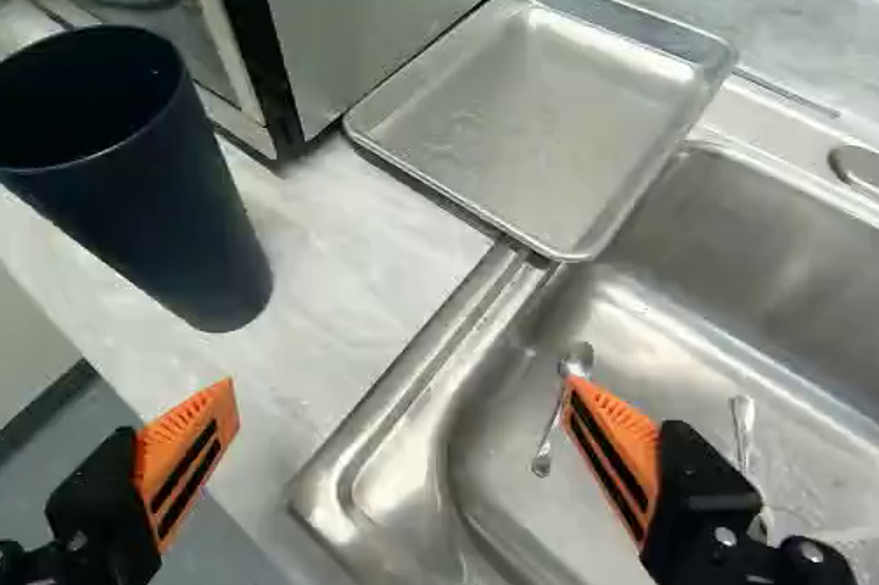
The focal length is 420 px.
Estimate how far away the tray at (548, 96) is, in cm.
39.2
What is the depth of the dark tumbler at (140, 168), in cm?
18.8
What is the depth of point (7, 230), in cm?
34.4
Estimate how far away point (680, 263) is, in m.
0.46
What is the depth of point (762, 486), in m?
0.44
